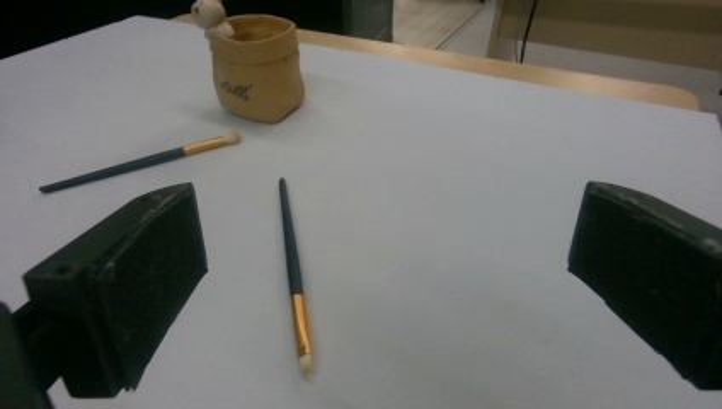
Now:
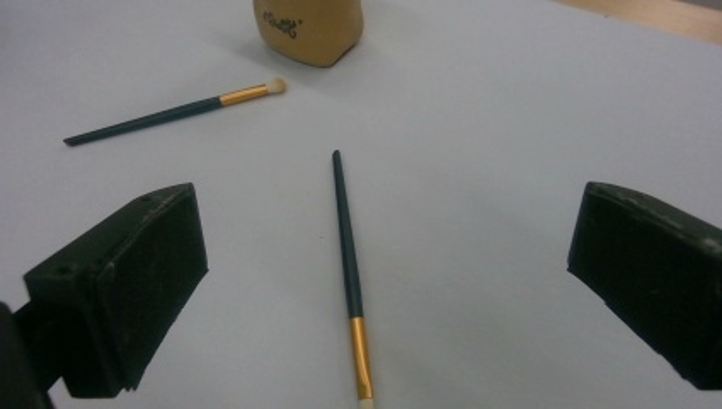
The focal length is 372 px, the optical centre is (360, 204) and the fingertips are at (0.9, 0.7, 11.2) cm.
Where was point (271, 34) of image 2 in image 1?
[228, 100]
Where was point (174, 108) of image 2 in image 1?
[144, 157]
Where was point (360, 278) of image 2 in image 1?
[301, 267]
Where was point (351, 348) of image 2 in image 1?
[292, 318]
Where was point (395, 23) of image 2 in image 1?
[332, 90]
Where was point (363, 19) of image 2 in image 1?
[304, 86]
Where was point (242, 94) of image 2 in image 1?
[203, 144]
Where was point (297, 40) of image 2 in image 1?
[249, 101]
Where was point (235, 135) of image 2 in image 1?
[196, 175]
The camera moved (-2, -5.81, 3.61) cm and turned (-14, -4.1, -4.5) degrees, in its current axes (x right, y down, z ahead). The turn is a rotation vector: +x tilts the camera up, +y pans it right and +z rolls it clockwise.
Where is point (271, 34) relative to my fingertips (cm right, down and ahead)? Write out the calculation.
Same point in image 1: (228, 100)
Lens distortion: small
Corrected for the turn = (228, 100) rotated by (14, 4.1, 4.5) degrees = (258, -14)
Disparity in y = -14 - 34 = -48 px
Pixels from centre = -14 - 204 = -218 px
Depth = (focal length · move down - pixels from centre · move ahead) / disparity = (372 · (-5.81) - (-218) · 3.61) / (-48) = (-2161.32 - (-786.98)) / (-48) = -1374.34 / (-48) = 28.6 cm
Right of the camera = (x - centre x) · depth / focal length = (271 - 360) · 28.6 / 372 = -6.8 cm
Down from the camera = (y - centre y) · depth / focal length = (34 - 204) · 28.6 / 372 = -13.1 cm
From the fingertips = (right, down, depth) - fingertips = (-6.8, -13.1, 28.6) - (0.9, 0.7, 11.2) = (-7.7, -13.8, 17.4) cm
Between the fingers? no
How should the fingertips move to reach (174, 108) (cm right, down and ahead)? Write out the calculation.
Same point in image 1: (144, 157)
Lens distortion: small
Corrected for the turn = (144, 157) rotated by (14, 4.1, 4.5) degrees = (173, 47)
Disparity in y = 47 - 108 = -61 px
Pixels from centre = 47 - 204 = -157 px
Depth = (focal length · move down - pixels from centre · move ahead) / disparity = (372 · (-5.81) - (-157) · 3.61) / (-61) = (-2161.32 - (-566.77)) / (-61) = -1594.55 / (-61) = 26.1 cm
Right of the camera ≈ -13.2 cm
Down from the camera ≈ -6.8 cm
From the fingertips = (right, down, depth) - fingertips = (-13.2, -6.8, 26.1) - (0.9, 0.7, 11.2) = (-14.1, -7.5, 14.9) cm
Between the fingers? no
